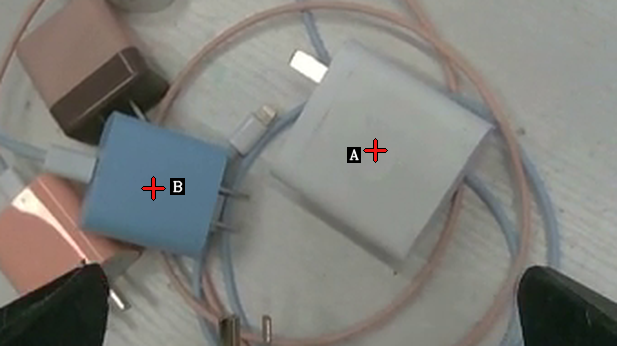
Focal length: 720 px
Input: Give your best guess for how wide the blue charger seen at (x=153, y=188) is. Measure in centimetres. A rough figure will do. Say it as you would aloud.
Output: Four centimetres
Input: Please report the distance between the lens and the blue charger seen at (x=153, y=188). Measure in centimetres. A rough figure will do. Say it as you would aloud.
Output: Twenty-four centimetres
